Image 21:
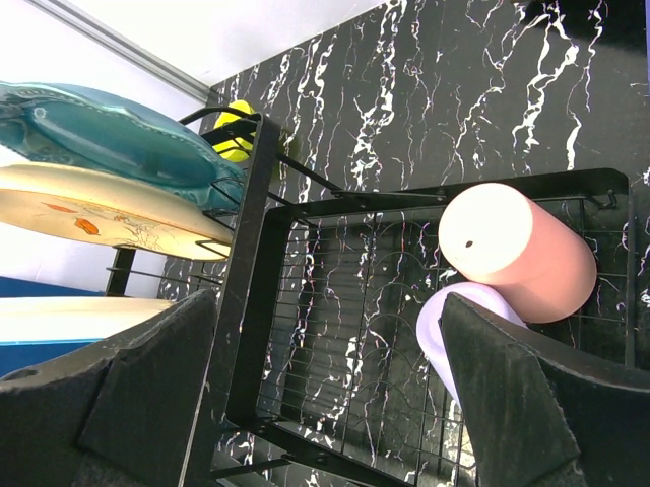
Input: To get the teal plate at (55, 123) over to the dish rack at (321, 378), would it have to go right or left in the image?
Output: right
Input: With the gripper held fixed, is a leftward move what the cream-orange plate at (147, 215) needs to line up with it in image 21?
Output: no
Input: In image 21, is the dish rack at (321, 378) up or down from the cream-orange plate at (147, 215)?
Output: down
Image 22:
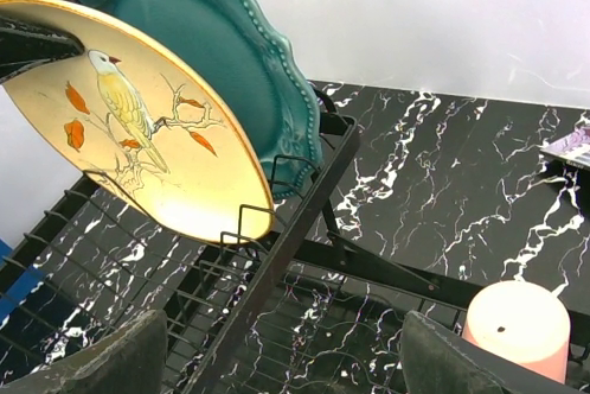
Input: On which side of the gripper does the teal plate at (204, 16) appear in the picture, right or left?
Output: left
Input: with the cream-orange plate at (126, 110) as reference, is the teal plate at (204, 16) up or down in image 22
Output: up
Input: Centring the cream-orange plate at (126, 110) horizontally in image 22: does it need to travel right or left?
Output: right
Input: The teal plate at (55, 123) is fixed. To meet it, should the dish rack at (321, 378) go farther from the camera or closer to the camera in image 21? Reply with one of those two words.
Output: closer
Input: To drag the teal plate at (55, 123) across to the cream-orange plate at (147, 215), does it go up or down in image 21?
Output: down
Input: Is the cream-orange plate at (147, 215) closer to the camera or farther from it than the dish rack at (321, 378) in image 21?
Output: closer
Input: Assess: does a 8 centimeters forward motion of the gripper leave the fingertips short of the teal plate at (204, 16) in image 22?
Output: yes
